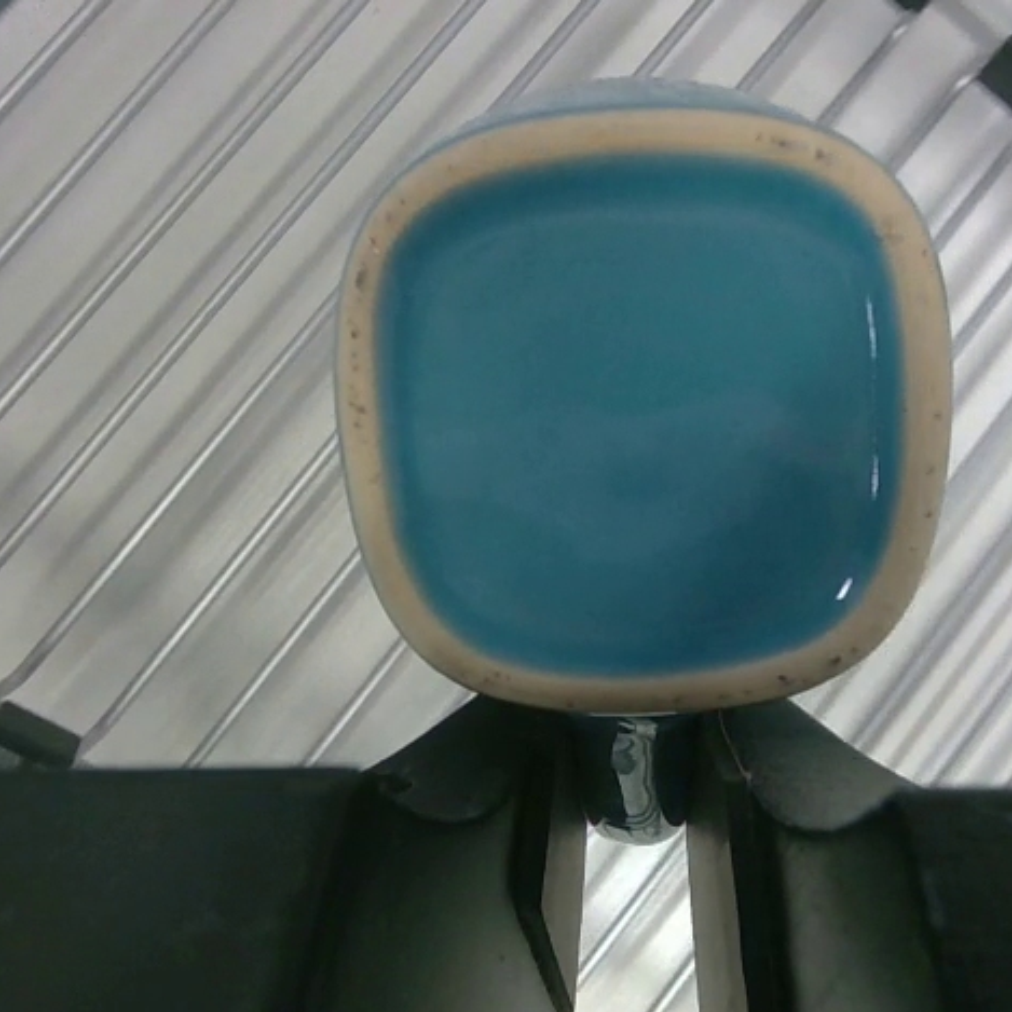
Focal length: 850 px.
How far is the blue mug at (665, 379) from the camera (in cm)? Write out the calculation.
Actual span ≈ 6.3 cm
Opposite edges: (406, 639), (879, 166)
Span in pixels = √((879 - 406)² + (639 - 166)²) = 669 px
Depth = focal length × actual span / span in pixels = 850 × 6.3 / 669 = 8.0 cm
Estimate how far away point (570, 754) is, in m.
0.084
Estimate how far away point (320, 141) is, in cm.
26.3
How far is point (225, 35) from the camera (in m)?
0.259
